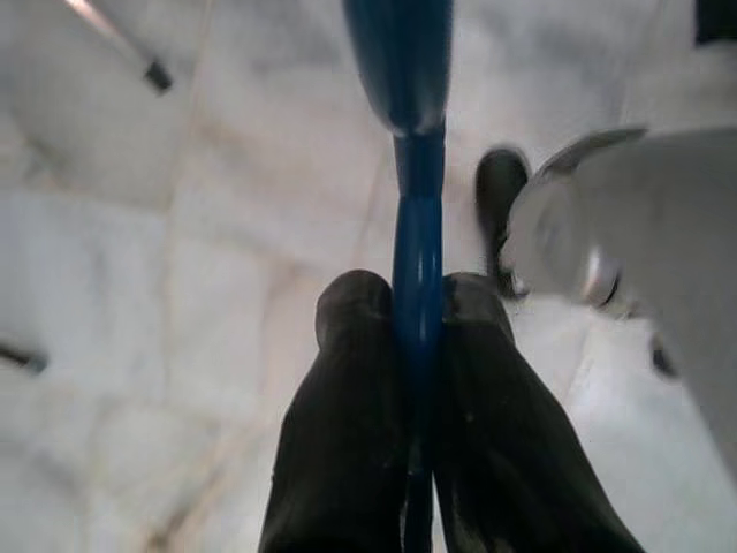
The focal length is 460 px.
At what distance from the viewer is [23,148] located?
642mm

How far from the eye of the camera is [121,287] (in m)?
0.658

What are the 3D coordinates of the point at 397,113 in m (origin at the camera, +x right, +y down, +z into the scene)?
(0.005, -0.025, 0.071)

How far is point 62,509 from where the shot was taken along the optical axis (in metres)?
0.784

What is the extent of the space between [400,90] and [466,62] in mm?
553

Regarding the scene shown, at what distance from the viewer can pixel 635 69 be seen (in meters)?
0.542

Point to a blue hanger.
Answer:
[415,173]

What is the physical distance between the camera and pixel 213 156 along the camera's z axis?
60.6 centimetres

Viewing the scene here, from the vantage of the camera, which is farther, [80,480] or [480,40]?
[80,480]

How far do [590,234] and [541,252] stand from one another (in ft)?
0.177

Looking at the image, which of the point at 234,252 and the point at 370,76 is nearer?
the point at 370,76

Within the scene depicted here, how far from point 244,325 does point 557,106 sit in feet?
1.613

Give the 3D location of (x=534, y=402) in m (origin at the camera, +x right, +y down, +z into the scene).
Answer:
(0.023, 0.017, 0.064)

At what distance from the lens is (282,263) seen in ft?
2.028

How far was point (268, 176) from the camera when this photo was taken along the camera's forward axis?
60.3 centimetres

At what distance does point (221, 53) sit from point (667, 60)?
21.27 inches

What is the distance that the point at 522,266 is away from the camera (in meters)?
0.320
